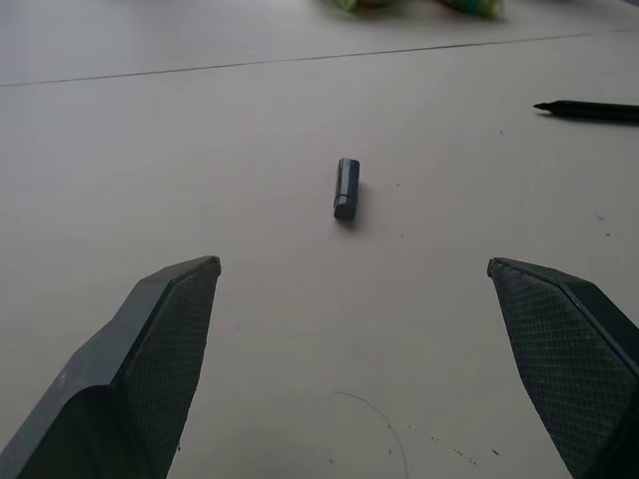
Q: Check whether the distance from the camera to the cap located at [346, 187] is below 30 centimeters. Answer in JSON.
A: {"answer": true}
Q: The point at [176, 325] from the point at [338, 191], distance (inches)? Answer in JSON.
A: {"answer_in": 4.5}
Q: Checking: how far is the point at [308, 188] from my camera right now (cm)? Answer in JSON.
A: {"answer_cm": 18.1}
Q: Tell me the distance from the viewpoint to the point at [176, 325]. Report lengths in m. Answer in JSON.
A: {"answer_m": 0.073}
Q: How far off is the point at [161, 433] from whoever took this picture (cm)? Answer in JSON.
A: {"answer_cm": 6.7}
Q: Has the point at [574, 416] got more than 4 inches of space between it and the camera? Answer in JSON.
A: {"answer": false}
